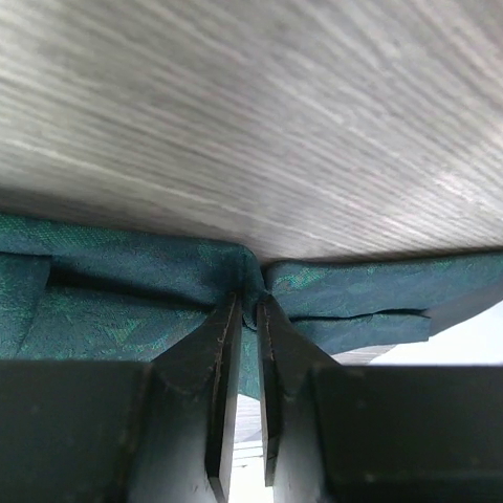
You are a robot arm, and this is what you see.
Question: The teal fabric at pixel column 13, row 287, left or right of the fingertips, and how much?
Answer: Left 2.3 inches.

